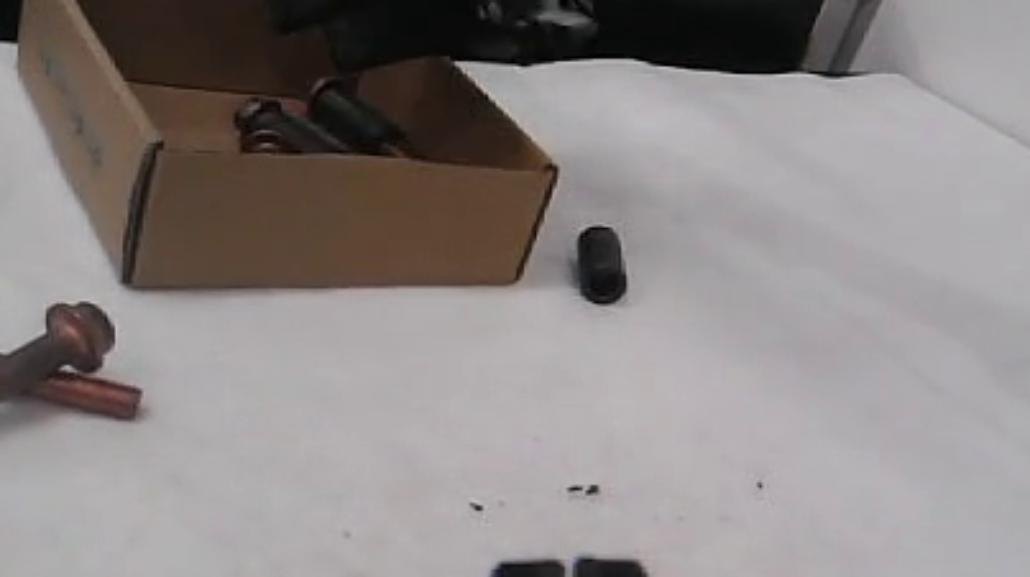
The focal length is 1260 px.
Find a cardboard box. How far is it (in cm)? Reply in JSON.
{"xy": [139, 57], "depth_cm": 50.9}
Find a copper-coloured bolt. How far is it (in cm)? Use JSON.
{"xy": [77, 338], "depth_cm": 33.4}
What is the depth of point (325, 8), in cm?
44.9
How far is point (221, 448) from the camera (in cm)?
34.6
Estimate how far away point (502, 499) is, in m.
0.366
